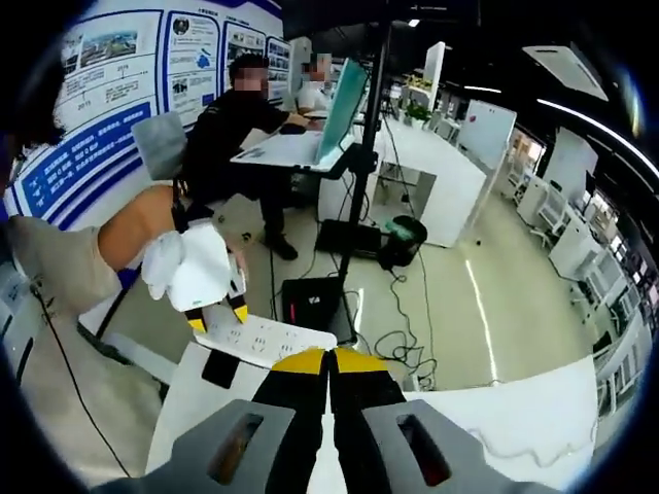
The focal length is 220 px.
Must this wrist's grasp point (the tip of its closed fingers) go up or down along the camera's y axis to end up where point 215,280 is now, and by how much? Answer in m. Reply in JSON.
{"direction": "up", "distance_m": 0.028}

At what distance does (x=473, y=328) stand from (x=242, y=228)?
1.848 meters

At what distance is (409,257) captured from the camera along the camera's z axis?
146.3cm

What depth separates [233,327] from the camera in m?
0.295

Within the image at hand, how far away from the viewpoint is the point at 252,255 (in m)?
1.441

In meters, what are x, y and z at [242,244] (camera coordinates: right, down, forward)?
(-0.634, -0.041, 1.506)

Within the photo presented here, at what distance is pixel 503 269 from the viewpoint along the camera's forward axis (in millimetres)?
1598

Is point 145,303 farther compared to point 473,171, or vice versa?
point 473,171

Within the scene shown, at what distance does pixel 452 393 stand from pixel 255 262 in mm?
1350

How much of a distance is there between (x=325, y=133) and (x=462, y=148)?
2.290 metres

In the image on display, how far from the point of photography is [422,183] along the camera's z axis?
1.554 m

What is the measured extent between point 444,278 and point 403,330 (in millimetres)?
604

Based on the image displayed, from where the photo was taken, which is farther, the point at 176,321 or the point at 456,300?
the point at 456,300

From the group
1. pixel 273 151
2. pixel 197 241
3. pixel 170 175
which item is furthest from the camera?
pixel 170 175

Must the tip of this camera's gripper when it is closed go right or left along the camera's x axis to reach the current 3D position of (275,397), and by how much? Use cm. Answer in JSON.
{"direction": "left", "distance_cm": 3.0}

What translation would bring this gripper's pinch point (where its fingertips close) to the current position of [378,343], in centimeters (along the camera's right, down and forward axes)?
(25.1, 44.0, 92.9)

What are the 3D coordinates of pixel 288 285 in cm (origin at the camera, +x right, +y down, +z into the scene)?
(-22.6, 20.1, 119.8)

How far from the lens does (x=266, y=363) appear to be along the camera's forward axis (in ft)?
0.874

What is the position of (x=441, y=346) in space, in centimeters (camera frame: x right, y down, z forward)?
(64.9, 55.8, 104.7)

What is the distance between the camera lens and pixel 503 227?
2190 mm

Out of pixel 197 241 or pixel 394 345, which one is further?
pixel 394 345

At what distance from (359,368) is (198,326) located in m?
0.268

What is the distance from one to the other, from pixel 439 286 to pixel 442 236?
47.8 cm

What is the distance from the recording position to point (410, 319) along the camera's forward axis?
117.9 centimetres

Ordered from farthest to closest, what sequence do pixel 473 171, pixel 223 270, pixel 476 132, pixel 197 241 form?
1. pixel 476 132
2. pixel 473 171
3. pixel 223 270
4. pixel 197 241

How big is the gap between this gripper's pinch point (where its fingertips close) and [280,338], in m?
0.201

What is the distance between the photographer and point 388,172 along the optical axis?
2664 millimetres
